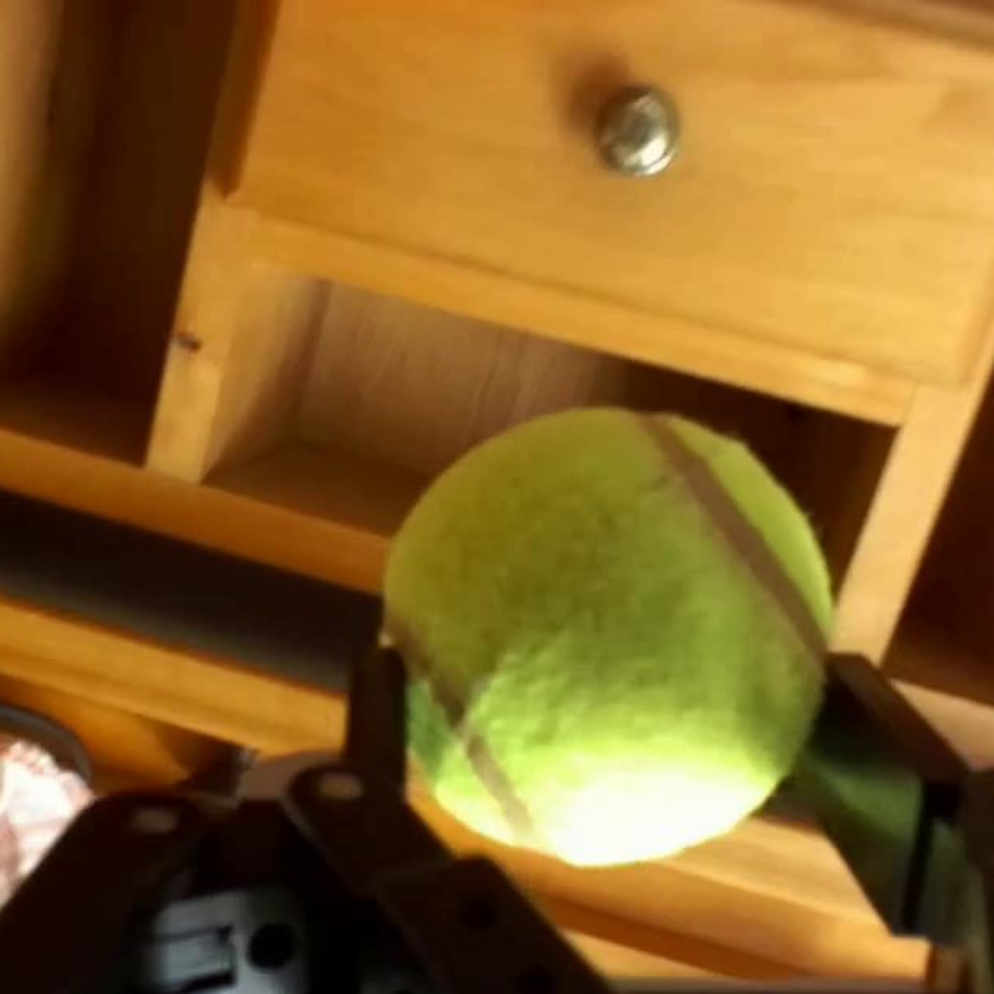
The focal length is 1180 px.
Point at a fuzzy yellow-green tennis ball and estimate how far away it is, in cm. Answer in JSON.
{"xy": [609, 604], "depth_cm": 14.8}
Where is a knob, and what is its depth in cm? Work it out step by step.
Pixel: (638, 118)
Edge pixels: (596, 131), (678, 131)
Span in pixels = 678 - 596 = 82 px
True span ≈ 2.0 cm
Depth = focal length × true span / span in pixels = 1180 × 2.0 / 82 = 28.8 cm
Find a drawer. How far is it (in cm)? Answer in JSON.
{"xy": [831, 222], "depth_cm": 31.3}
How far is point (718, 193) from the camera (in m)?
0.32
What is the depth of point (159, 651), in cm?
31.5
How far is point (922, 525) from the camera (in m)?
0.34
